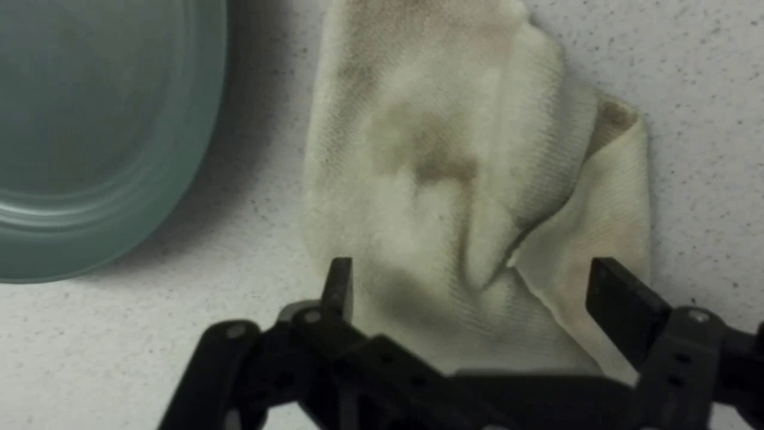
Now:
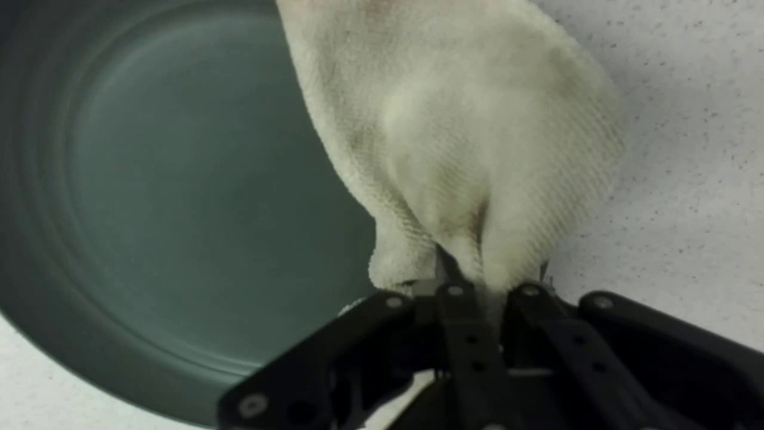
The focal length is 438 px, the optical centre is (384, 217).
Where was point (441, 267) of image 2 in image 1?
on the gripper
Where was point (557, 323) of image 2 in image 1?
on the gripper
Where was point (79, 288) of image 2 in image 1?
out of view
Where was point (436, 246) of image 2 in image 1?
moved
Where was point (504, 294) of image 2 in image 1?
on the gripper
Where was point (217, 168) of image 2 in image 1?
[88, 74]
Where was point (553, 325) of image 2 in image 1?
on the gripper
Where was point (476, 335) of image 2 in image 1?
on the gripper
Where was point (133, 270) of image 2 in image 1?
out of view
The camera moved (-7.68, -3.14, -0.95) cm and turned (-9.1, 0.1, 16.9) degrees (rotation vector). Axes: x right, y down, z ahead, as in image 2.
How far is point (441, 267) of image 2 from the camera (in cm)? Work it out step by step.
In image 1: it moves with the camera, so can't triangulate
Depth by eye ~ 15.2 cm
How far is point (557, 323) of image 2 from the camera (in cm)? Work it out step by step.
In image 1: it moves with the camera, so can't triangulate
Depth by eye ~ 10.3 cm
